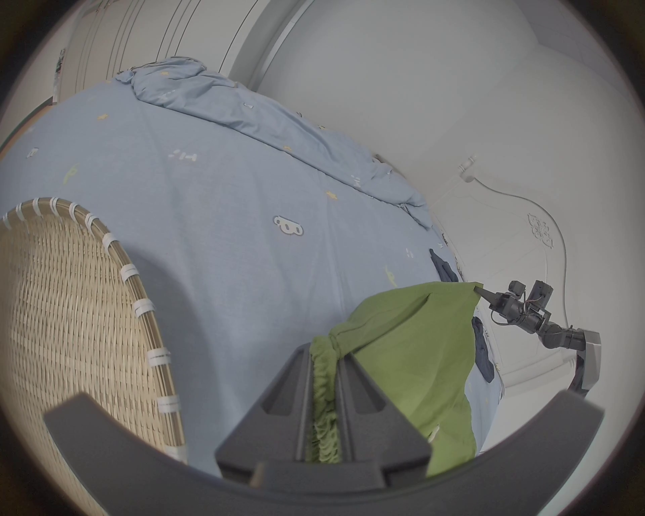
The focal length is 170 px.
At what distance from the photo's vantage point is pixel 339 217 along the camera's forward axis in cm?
37.6

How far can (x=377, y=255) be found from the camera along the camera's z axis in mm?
386

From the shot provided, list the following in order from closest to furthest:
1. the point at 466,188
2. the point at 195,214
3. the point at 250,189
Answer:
the point at 195,214, the point at 250,189, the point at 466,188

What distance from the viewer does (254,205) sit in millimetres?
252

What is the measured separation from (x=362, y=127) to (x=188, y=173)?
149.5 cm

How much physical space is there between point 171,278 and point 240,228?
0.352 feet

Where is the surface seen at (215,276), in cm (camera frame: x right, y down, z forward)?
(-11.7, 2.0, 16.6)

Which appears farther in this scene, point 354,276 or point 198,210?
point 354,276

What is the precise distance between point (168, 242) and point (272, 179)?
0.740ft

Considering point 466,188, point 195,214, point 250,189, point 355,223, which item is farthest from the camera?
point 466,188

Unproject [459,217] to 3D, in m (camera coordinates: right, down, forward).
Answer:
(0.907, -0.275, 0.985)

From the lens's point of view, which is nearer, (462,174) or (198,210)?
(198,210)

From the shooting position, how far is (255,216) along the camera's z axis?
24.3cm

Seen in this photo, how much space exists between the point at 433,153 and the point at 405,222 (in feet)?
4.006

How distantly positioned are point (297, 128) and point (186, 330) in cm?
56.1

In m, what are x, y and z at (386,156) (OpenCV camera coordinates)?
(0.584, -0.964, 1.460)

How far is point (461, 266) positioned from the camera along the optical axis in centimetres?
91.3

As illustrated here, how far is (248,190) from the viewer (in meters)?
0.262

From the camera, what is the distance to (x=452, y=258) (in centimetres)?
91.0

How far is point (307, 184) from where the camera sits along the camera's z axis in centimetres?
38.0

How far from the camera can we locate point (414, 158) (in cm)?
148.2

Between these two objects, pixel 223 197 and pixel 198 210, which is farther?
pixel 223 197

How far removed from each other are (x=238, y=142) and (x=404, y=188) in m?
0.703
